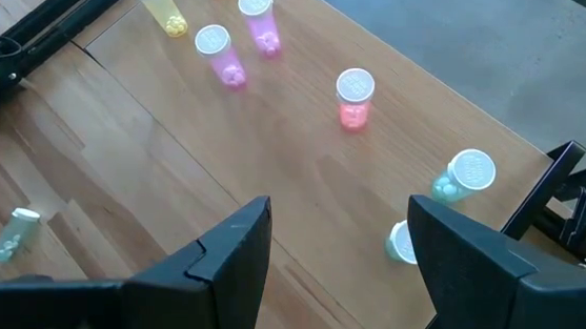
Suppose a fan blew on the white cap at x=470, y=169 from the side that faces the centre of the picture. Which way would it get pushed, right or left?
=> right
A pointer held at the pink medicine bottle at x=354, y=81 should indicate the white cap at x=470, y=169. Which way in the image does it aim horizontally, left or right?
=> right
